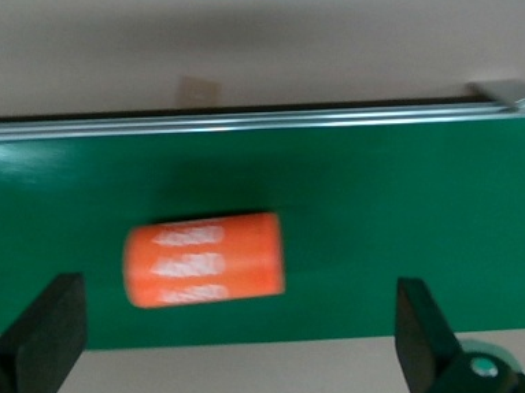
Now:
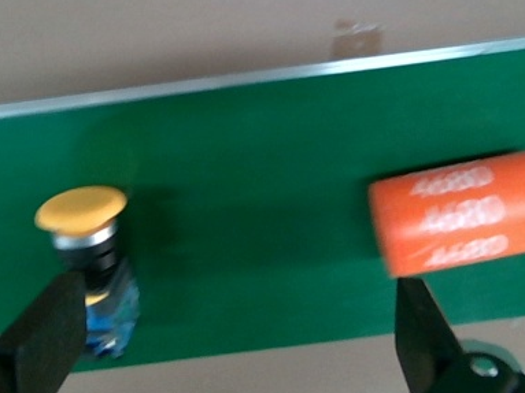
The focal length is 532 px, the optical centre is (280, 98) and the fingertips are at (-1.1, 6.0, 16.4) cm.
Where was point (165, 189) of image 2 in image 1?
out of view
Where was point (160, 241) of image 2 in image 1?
out of view
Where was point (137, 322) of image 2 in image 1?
out of view
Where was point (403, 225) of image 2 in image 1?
[141, 268]
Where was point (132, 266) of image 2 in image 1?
out of view
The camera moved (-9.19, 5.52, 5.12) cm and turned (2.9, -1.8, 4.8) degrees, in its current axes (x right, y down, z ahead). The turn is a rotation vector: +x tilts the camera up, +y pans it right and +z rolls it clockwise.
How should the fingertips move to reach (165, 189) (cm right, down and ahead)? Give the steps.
Same point in image 1: out of view, so can't triangulate
Depth by eye ≈ 26.5 cm
Right of the camera = (x - centre x) × depth / focal length = (165 - 280) × 26.5 / 532 = -5.7 cm
Down from the camera = (y - centre y) × depth / focal length = (189 - 98) × 26.5 / 532 = 4.5 cm
Offset = (right, down, depth) - fingertips = (-5.7, 4.5, 26.5) - (-1.1, 6.0, 16.4) = (-4.6, -1.5, 10.1) cm
Is that point where the fingertips would close? no
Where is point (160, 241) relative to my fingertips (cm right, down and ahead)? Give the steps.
Same point in image 1: out of view, so can't triangulate
Depth by eye ≈ 27.0 cm
Right of the camera = (x - centre x) × depth / focal length = (160 - 280) × 27.0 / 532 = -6.1 cm
Down from the camera = (y - centre y) × depth / focal length = (241 - 98) × 27.0 / 532 = 7.3 cm
Offset = (right, down, depth) - fingertips = (-6.1, 7.3, 27.0) - (-1.1, 6.0, 16.4) = (-5.0, 1.3, 10.6) cm
Is that point where the fingertips would close? no
